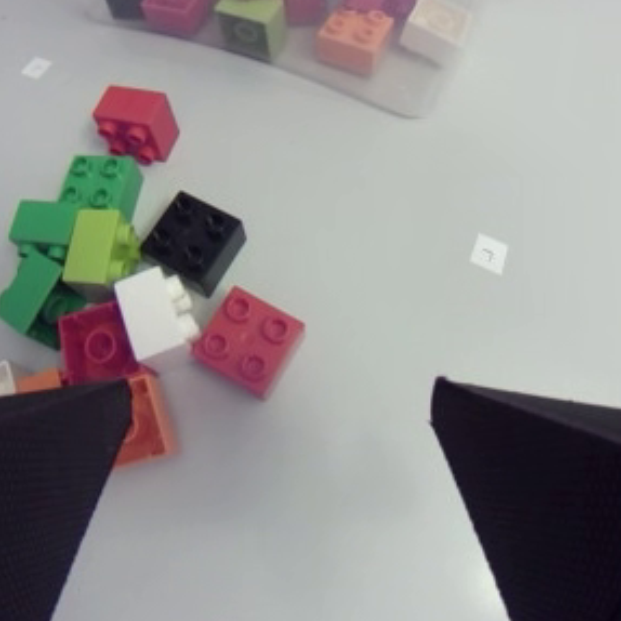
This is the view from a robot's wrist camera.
Input: 1 cm: is the square red plastic brick at (252,336) wider than that?
Output: Yes.
